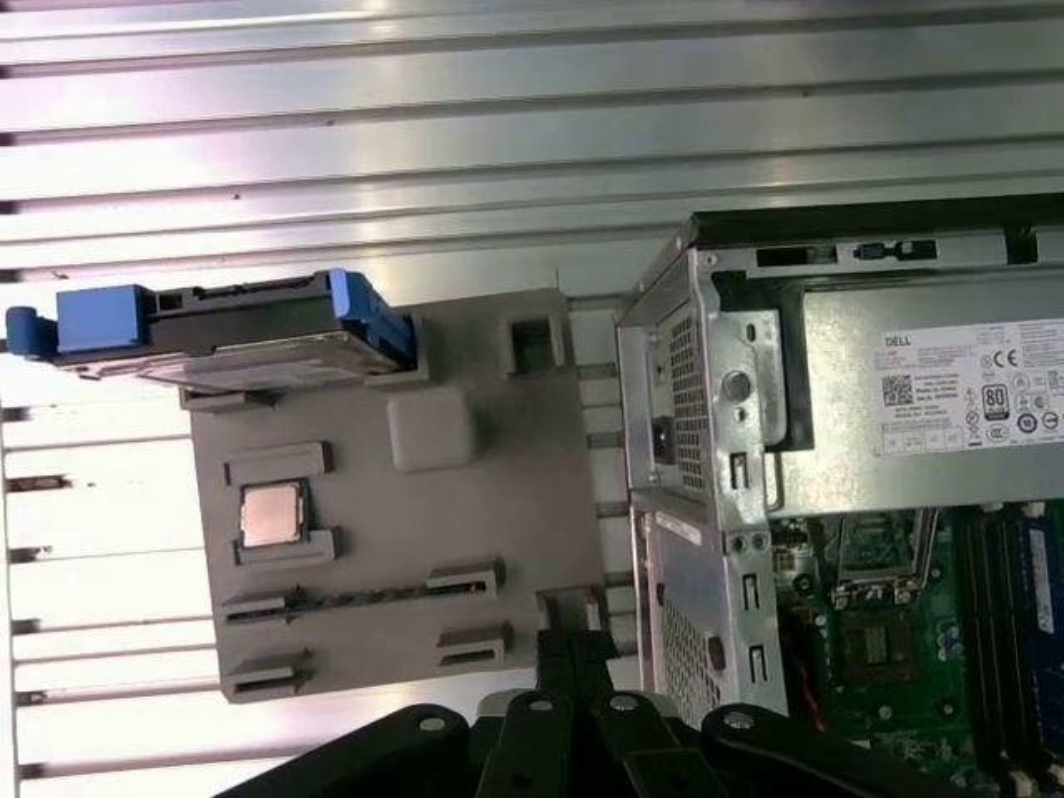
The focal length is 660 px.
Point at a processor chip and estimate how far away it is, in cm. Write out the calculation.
Position in the image: (270, 514)
Edge pixels: (241, 518), (302, 510)
Size in pixels = √((302 - 241)² + (518 - 510)²) = 62 px
Physical size ≈ 3.3 cm
Distance = focal length × physical size / size in pixels = 660 × 3.3 / 62 = 35.1 cm
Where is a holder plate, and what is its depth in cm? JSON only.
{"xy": [467, 482], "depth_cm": 37.0}
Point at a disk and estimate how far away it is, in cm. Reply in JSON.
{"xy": [218, 325], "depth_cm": 22.3}
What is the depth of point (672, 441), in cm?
32.5
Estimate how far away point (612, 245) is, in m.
0.386
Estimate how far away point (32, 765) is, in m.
0.367
